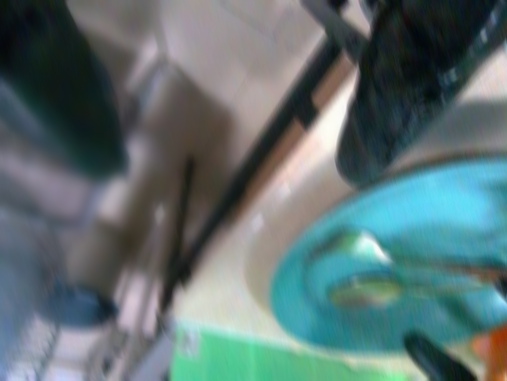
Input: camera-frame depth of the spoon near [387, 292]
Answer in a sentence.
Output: The spoon near [387, 292] sits 0.267 meters from the camera.
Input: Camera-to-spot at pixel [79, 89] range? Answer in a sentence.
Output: In this image, the depth of the spot at pixel [79, 89] is roughly 0.075 meters.
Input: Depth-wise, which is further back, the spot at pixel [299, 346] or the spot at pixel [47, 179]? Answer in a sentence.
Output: Seen from the camera, of the spot at pixel [299, 346] and the spot at pixel [47, 179] the further one is the spot at pixel [47, 179].
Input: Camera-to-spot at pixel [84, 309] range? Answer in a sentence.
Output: The spot at pixel [84, 309] is at a depth of 0.872 meters.
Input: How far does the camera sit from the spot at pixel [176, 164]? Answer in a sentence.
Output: The picture puts the spot at pixel [176, 164] at a depth of 0.942 meters.
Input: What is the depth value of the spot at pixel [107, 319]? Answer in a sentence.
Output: The range from the camera to the spot at pixel [107, 319] is 0.915 meters.
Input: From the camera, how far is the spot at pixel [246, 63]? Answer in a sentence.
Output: The spot at pixel [246, 63] lies at roughly 0.792 meters from the camera.
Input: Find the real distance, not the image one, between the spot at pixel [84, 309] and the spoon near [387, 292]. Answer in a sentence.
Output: The Euclidean distance from the spot at pixel [84, 309] to the spoon near [387, 292] measures 0.872 meters.
